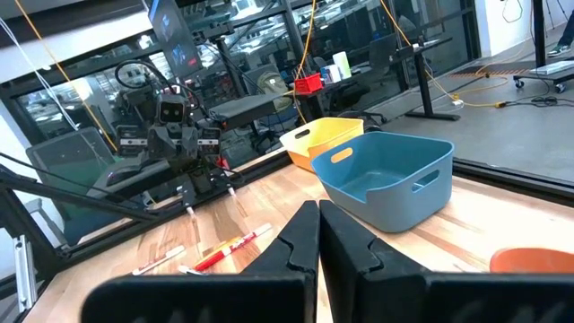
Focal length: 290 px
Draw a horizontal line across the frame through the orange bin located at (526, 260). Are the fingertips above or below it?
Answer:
above
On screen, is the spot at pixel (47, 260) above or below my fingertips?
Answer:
below
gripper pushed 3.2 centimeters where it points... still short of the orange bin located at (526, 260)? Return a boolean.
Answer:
true
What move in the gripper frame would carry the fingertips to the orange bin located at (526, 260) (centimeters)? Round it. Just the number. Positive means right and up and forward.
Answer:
16, -8, 7
